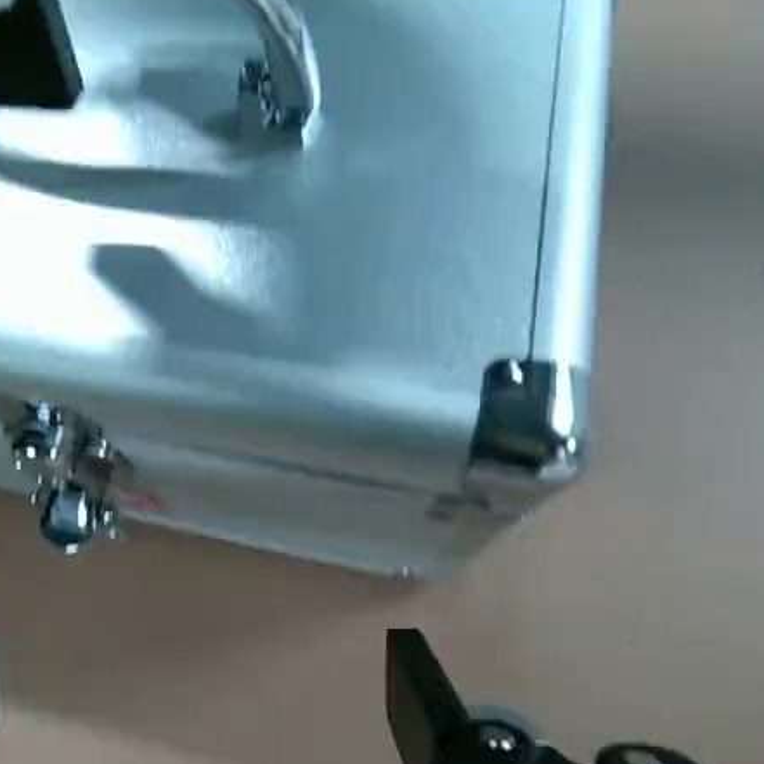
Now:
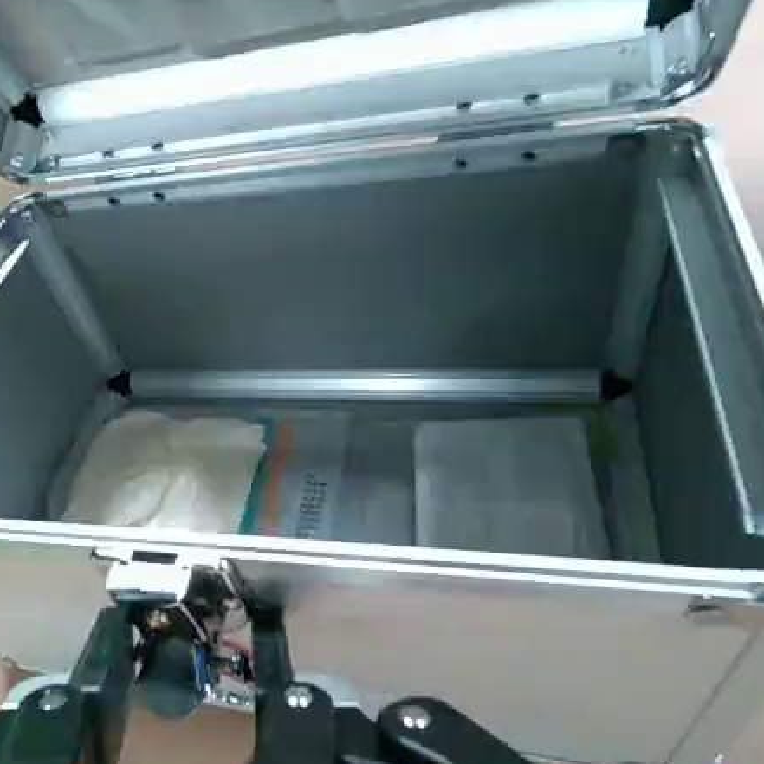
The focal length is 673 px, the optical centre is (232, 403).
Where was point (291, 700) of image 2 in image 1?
on the gripper
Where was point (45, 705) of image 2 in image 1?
on the gripper
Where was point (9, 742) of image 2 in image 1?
on the gripper
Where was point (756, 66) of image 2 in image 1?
out of view
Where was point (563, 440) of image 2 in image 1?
hidden
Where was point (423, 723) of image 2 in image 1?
on the gripper
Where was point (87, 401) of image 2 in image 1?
out of view
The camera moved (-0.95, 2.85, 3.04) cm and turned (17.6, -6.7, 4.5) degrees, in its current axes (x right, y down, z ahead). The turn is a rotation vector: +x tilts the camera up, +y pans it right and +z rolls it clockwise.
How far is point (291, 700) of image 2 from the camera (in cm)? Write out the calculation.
In image 1: it moves with the camera, so can't triangulate
Depth by eye ≈ 10.7 cm
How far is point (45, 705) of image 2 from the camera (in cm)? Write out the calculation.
In image 1: it moves with the camera, so can't triangulate
Depth by eye ≈ 10.6 cm
